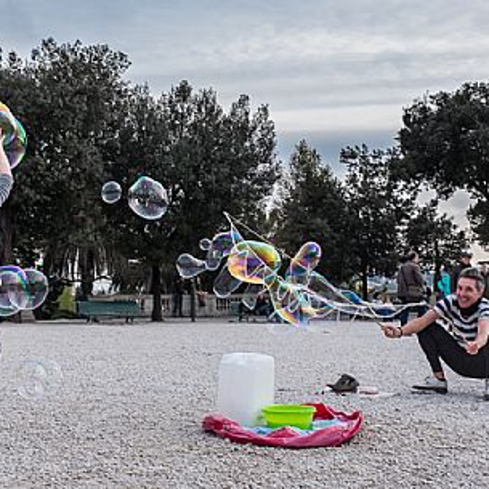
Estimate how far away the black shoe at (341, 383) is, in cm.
803.5
